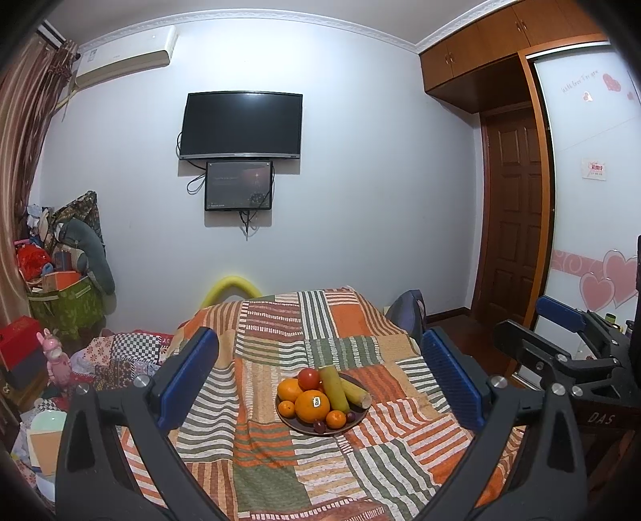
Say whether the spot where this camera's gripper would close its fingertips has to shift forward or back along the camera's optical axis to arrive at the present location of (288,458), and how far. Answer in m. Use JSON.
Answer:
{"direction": "forward", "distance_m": 0.176}

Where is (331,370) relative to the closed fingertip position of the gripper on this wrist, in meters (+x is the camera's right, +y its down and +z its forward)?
(0.018, 0.178, 0.305)

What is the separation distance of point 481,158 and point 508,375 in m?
1.874

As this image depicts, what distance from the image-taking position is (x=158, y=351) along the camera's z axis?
2.423 feet

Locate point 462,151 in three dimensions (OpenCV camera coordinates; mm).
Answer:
(1283, -979, 1830)

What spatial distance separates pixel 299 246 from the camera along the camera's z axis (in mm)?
1558

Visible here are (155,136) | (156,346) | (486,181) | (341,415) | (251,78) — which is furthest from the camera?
(486,181)

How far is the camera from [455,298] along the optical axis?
2.125 m

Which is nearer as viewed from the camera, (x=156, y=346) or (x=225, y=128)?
(x=156, y=346)

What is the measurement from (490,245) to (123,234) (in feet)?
9.405

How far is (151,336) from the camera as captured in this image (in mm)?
778

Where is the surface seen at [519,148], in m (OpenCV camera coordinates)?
(1.660, -0.927, 1.406)

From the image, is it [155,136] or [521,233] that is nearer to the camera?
[155,136]

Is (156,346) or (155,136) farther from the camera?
(155,136)

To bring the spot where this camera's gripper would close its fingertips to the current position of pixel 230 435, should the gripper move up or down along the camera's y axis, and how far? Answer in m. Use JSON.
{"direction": "down", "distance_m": 0.283}

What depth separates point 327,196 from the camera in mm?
1547

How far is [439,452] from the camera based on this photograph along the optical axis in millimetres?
293

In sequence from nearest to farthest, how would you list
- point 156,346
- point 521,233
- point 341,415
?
point 341,415 < point 156,346 < point 521,233

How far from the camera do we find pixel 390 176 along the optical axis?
1.654 metres

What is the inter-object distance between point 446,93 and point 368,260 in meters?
1.587

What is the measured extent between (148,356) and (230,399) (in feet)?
1.714

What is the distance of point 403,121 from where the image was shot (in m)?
1.600

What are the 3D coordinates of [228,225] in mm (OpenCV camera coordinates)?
(-556, -200, 1399)

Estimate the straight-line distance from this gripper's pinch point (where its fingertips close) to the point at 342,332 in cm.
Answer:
64.5

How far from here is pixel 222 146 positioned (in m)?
1.228

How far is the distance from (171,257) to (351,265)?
3.900 feet

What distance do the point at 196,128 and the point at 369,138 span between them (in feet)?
3.711
